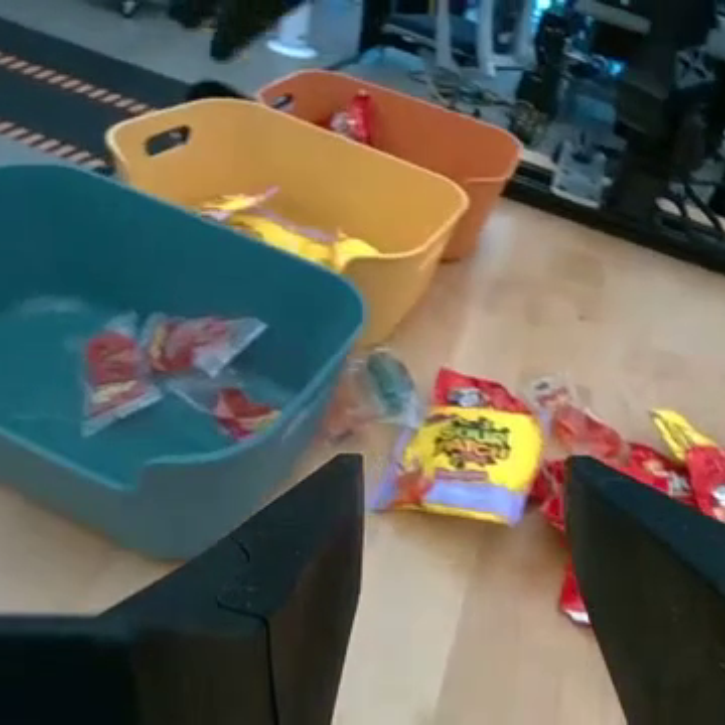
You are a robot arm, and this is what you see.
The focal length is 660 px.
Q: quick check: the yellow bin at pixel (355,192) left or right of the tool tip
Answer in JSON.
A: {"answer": "left"}
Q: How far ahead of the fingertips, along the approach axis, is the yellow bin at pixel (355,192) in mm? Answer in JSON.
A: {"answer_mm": 384}
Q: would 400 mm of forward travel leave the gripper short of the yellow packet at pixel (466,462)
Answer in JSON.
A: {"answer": false}
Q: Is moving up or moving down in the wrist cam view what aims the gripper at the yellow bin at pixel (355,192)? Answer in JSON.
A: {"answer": "up"}
